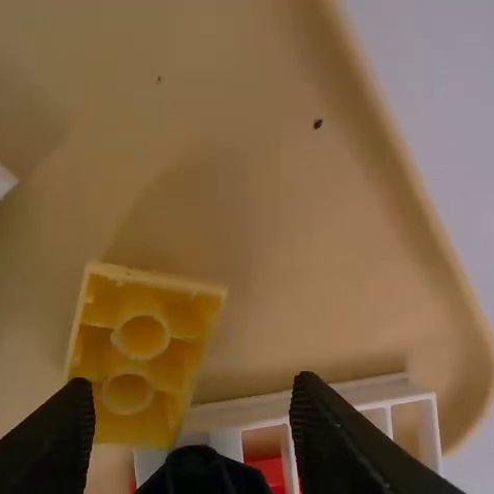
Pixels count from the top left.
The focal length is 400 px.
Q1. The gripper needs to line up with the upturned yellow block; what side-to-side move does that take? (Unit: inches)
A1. Left by 0.4 inches

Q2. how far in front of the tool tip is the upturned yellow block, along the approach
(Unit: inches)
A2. 0.2 inches

